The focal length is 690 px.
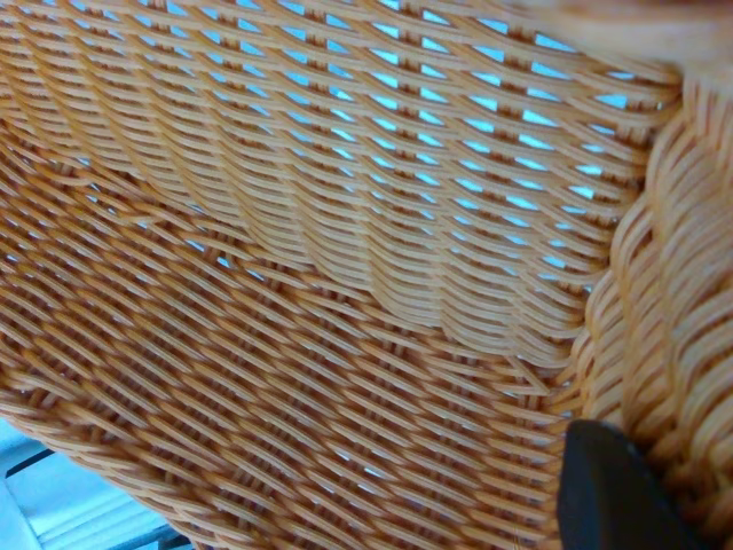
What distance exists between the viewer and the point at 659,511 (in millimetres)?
94

